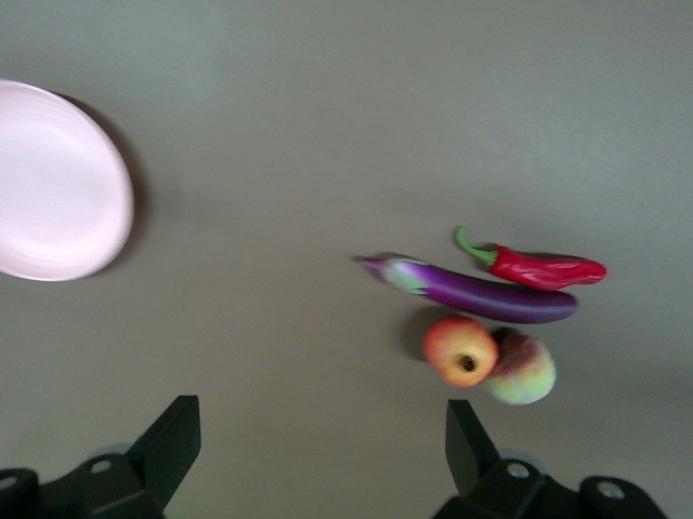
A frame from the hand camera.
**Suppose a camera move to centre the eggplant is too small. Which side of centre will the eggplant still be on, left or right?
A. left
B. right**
B

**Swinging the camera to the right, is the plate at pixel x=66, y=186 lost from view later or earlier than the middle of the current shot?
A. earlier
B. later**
A

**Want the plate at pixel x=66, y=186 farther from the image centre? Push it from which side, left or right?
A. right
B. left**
A

